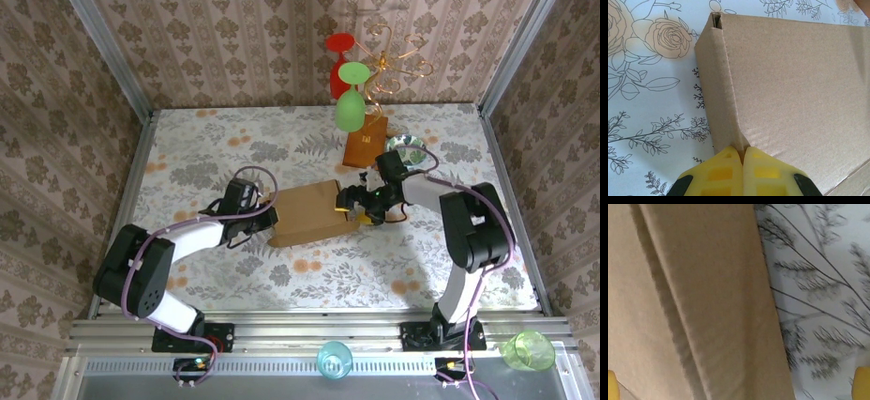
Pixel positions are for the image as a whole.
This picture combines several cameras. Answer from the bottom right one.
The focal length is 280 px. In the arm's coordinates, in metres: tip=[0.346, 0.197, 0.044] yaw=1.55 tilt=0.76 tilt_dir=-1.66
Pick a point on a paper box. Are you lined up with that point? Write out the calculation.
Paper box: pixel (695, 284)
Spot straight below the gripper: (735, 381)
Offset right in the image ≈ -0.008 m
Offset up in the image ≈ 0.036 m
Image right, in the arm's axes = (cos(yaw), sin(yaw)) = (cos(1.55), sin(1.55)) = (0.021, 1.000)
Image up, in the arm's axes = (-sin(yaw), cos(yaw)) = (-1.000, 0.021)
Move = offset right × image right + offset up × image up = -0.008 × (0.021, 1.000) + 0.036 × (-1.000, 0.021) = (-0.036, -0.007) m
Goal = tip + move = (0.346, 0.197) + (-0.036, -0.007) = (0.310, 0.190) m
Distance to move = √((-0.036)² + (-0.007)²) = 0.037 m
Lined up (within 0.02 m)? 0.037 ≥ 0.02, so no
